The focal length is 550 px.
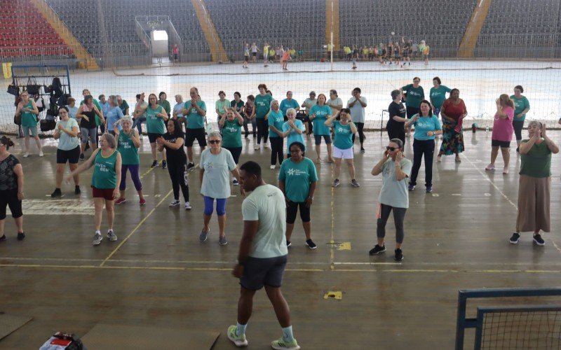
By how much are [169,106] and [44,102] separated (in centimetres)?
458

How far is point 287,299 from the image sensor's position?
611 cm

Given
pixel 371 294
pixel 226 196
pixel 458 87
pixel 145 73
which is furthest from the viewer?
pixel 145 73

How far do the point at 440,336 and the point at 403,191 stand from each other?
2.11m

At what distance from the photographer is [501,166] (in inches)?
466

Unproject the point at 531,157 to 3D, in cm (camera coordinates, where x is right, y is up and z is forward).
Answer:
(330, 24, 727)

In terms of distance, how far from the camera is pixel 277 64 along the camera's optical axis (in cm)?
3509

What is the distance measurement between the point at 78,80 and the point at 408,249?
25.3 metres

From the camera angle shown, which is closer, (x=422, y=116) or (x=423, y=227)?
(x=423, y=227)

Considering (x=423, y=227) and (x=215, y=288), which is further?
(x=423, y=227)

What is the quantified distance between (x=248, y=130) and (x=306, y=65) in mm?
18891

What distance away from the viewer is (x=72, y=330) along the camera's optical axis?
18.2 feet

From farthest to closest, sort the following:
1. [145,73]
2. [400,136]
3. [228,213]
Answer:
1. [145,73]
2. [400,136]
3. [228,213]

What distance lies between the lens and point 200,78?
28094 mm

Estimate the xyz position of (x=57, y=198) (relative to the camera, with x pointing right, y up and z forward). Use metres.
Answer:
(-4.12, -0.43, 10.20)

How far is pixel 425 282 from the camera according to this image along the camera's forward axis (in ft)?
21.2

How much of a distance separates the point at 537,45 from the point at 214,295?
116 ft

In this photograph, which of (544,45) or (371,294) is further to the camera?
(544,45)

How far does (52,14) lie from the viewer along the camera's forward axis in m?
37.5

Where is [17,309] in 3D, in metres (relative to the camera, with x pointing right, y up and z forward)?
(-2.85, -1.47, 6.00)

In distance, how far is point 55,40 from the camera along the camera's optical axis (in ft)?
119

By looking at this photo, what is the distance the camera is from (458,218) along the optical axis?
8758 mm

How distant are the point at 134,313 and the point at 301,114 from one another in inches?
398
